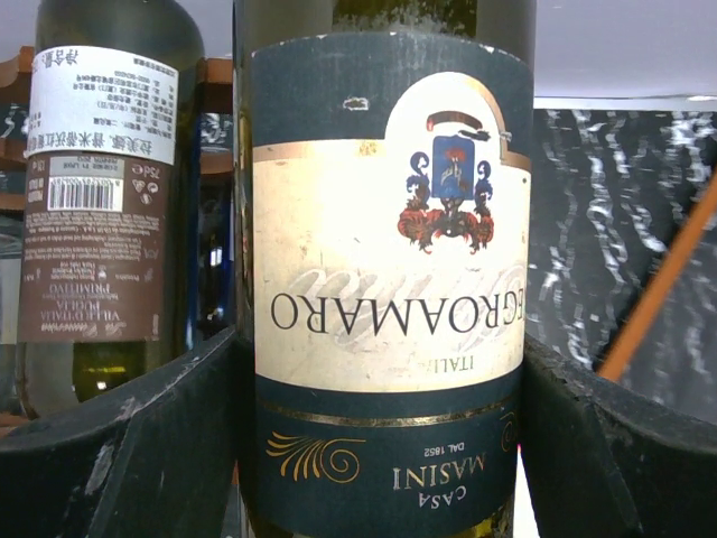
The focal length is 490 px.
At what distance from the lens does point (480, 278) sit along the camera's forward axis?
9.7cm

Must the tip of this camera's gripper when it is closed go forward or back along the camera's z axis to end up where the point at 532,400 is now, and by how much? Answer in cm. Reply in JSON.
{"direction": "back", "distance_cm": 3.9}

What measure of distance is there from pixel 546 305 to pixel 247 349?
47.6 cm

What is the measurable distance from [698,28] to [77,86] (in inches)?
22.98

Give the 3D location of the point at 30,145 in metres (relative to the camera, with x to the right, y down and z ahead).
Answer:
(-0.141, -0.053, 0.216)

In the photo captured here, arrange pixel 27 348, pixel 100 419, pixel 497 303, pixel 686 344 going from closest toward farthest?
1. pixel 100 419
2. pixel 497 303
3. pixel 27 348
4. pixel 686 344

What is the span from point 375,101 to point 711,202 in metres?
0.619

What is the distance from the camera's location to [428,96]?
0.298 feet

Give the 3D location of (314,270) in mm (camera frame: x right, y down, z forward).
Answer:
(-8, 0, 95)

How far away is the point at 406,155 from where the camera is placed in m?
0.091

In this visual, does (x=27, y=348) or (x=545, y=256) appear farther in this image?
(x=545, y=256)

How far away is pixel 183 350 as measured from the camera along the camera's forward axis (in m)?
0.231

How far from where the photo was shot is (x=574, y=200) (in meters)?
0.556

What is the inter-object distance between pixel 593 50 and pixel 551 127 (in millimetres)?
92

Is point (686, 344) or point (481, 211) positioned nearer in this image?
point (481, 211)

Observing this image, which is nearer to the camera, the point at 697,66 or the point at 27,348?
the point at 27,348

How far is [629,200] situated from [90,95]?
0.562m

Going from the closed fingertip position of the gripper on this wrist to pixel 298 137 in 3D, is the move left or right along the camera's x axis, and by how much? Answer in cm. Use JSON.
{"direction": "left", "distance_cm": 1.8}

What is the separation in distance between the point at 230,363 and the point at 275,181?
0.046 meters

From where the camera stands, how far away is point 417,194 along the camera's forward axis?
92mm

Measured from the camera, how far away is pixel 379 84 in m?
0.090

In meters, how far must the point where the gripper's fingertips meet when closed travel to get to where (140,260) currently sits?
0.120

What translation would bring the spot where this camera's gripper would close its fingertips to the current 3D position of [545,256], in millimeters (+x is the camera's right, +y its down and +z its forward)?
(206, -34, 390)

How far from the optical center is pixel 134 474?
7.4 cm

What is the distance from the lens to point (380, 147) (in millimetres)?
91

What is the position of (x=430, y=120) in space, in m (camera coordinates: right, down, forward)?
(0.014, -0.028, 0.091)

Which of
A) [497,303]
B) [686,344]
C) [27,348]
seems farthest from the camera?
[686,344]
